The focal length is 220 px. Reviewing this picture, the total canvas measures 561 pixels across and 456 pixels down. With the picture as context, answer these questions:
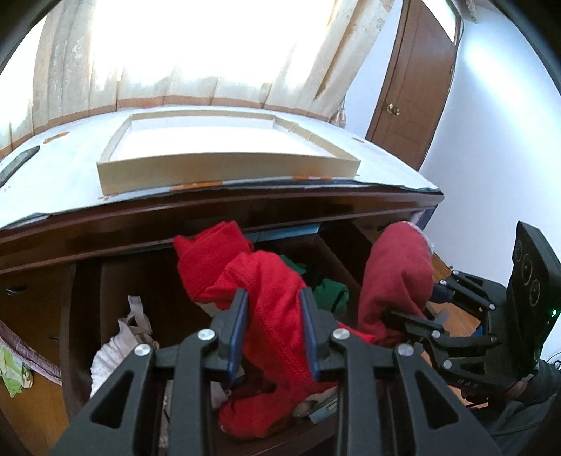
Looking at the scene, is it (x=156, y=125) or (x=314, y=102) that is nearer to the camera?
(x=156, y=125)

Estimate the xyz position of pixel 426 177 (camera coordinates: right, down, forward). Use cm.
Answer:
(127.3, -52.0, 141.8)

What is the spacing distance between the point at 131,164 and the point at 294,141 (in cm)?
29.0

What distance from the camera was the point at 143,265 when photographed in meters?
0.268

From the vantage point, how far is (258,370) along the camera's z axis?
18.1cm

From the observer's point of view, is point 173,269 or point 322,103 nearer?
point 173,269

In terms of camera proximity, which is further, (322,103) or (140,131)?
(322,103)

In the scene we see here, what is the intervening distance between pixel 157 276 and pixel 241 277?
0.663ft

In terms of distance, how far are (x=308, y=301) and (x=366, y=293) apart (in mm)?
82

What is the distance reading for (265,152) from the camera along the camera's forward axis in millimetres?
184

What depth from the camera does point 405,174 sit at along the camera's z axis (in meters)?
0.409

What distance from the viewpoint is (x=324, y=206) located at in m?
0.248

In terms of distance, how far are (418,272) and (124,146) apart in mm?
357

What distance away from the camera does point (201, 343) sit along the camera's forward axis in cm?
7.0

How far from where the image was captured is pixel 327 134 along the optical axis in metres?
0.509

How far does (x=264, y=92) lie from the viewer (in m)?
0.605

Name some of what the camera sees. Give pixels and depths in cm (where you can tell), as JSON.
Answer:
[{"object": "bright red underwear", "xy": [270, 309], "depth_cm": 11.4}, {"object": "pale paper cover", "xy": [63, 182]}, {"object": "door", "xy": [414, 81], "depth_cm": 80.2}, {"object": "drawer", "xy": [84, 298]}, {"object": "shallow cardboard tray", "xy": [224, 168], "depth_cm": 17.5}, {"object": "dark wooden dresser", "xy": [215, 206], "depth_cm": 17.5}]

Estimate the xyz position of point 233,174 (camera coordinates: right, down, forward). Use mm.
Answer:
(-37, -58, 182)
